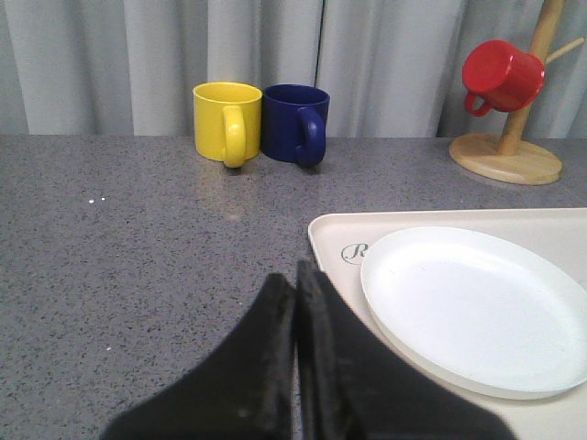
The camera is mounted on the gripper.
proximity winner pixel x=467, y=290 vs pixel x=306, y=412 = Pixel x=306, y=412
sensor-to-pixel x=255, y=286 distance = 38 centimeters
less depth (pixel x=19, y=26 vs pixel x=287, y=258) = Pixel x=287, y=258
